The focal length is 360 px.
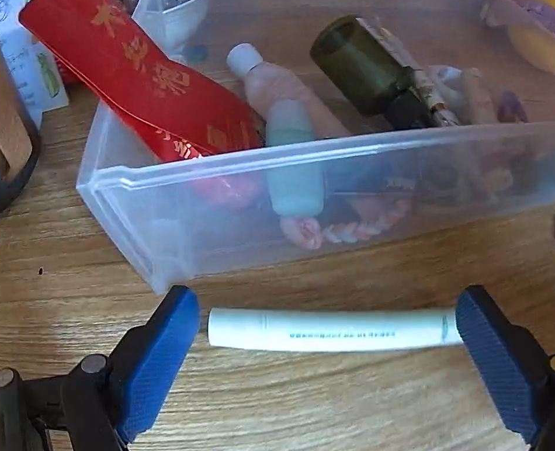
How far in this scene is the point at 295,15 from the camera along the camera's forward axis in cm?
20.5

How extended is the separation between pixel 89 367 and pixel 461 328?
107 mm

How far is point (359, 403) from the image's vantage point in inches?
4.98

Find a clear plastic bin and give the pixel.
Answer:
(445, 151)

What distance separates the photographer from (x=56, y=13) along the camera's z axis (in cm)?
8.2

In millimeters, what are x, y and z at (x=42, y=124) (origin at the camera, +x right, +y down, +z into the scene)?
(-176, -68, 216)

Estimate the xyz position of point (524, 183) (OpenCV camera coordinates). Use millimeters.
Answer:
(117, -18, 141)

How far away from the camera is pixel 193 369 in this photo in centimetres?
13.5

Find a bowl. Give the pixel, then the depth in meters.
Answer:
(176, 9), 0.191 meters

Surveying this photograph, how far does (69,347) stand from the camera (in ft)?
0.450

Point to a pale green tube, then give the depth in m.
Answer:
(334, 330), 0.132 m

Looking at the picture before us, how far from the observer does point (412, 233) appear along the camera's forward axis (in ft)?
0.534

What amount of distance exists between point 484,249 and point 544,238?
0.044 m

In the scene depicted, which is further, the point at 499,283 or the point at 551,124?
the point at 499,283

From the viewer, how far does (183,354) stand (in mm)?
102

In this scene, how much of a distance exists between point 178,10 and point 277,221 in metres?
0.163

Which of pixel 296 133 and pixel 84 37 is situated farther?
pixel 296 133

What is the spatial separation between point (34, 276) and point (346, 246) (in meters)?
0.160

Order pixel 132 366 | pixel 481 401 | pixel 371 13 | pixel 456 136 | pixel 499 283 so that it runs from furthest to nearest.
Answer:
pixel 371 13, pixel 499 283, pixel 481 401, pixel 456 136, pixel 132 366

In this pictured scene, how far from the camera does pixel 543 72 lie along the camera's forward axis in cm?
17.6
